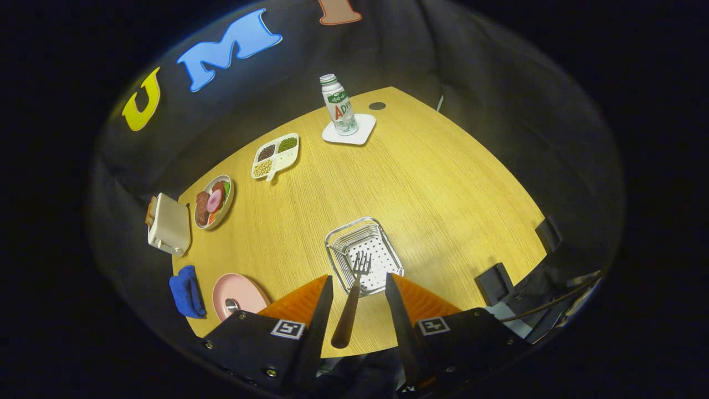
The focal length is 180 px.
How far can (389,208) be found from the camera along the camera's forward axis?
1.076ft

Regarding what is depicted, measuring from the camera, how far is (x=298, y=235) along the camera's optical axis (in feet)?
1.13

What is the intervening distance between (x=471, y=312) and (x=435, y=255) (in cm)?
21.4

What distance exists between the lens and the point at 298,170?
0.43 metres

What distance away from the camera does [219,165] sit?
1.879ft

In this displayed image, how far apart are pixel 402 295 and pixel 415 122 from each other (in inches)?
18.71

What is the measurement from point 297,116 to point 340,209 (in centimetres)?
48.7

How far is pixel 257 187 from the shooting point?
0.44m

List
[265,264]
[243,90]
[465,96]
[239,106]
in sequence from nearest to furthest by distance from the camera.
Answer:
[265,264] < [243,90] < [239,106] < [465,96]

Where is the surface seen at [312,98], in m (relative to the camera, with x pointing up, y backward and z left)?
(0.442, -0.522, 0.166)

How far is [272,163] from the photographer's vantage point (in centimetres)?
45.4

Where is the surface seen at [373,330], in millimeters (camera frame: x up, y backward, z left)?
(-228, -227, -23)

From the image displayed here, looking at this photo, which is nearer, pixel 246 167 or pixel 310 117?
pixel 246 167

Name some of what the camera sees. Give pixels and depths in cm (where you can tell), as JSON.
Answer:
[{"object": "perforated floor", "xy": [378, 259], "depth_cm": 28.0}, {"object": "light wooden table", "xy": [443, 183], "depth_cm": 32.8}, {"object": "single round pink plate", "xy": [246, 288], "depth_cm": 29.3}, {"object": "dark brown handle", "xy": [350, 310]}]

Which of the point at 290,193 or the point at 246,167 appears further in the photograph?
the point at 246,167

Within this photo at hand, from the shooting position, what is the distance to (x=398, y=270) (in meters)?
0.26

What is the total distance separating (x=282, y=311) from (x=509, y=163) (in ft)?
2.47

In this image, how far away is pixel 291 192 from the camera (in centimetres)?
40.0
